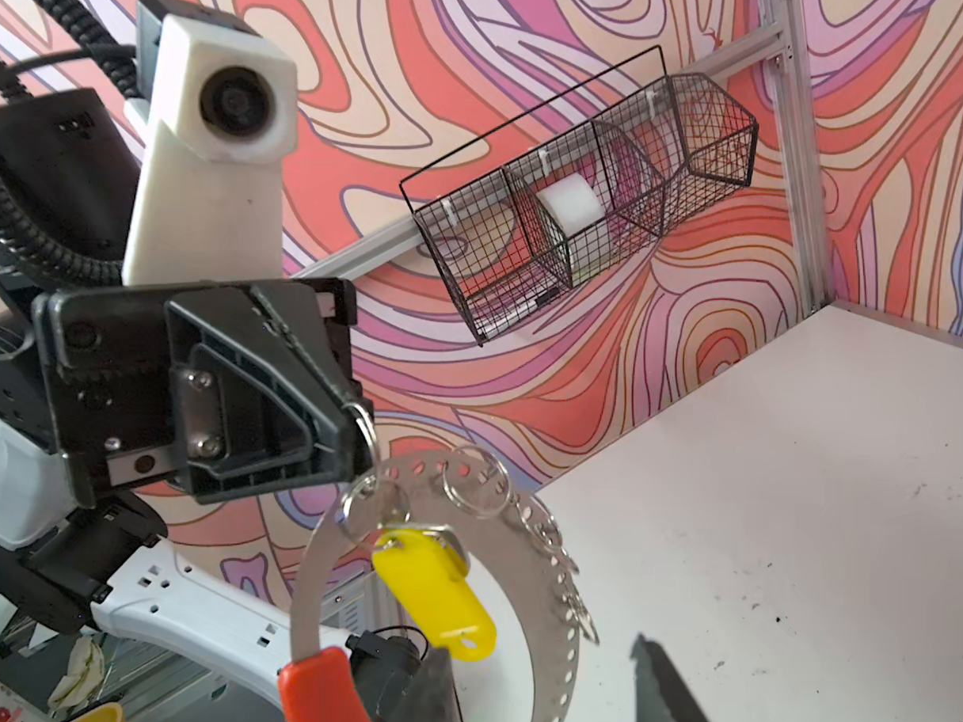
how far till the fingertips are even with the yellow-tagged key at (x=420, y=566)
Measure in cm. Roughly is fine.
Roughly 4 cm

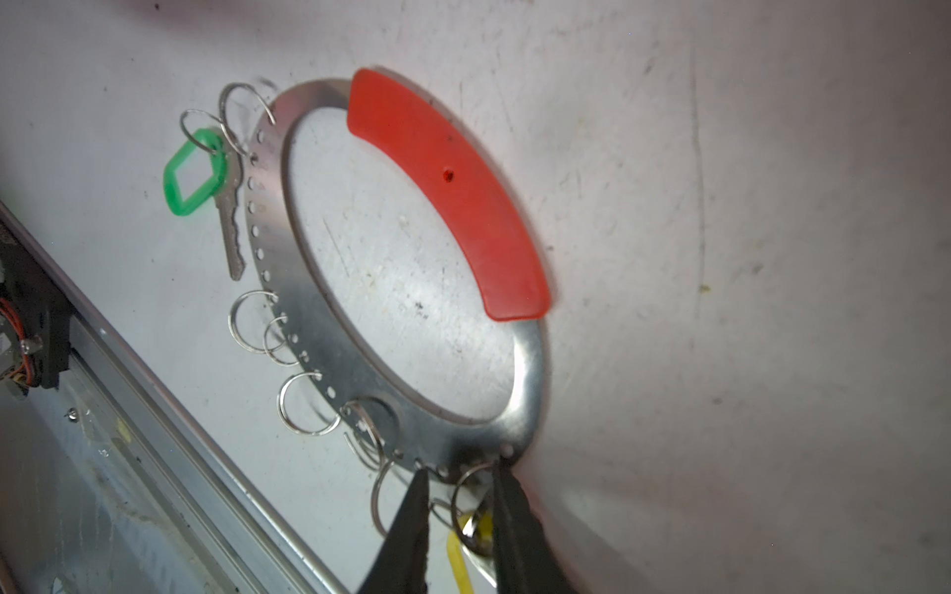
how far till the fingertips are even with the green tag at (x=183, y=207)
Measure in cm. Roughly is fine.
Roughly 9 cm

